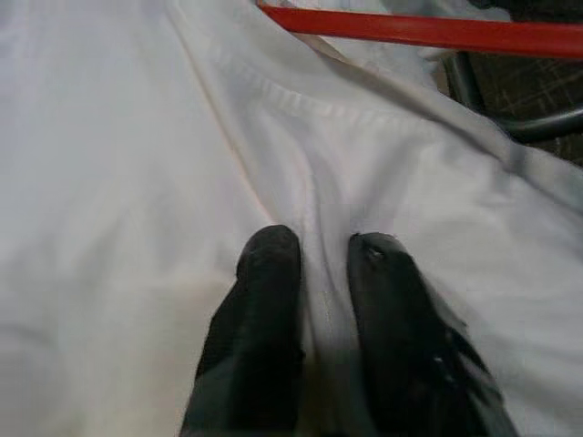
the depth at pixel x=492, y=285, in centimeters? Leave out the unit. 9.5
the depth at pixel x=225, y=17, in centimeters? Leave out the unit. 12.7
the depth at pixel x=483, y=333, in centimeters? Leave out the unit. 9.0
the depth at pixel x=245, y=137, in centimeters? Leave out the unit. 11.7
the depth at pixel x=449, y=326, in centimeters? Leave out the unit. 6.3
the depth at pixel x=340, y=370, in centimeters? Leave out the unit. 7.7
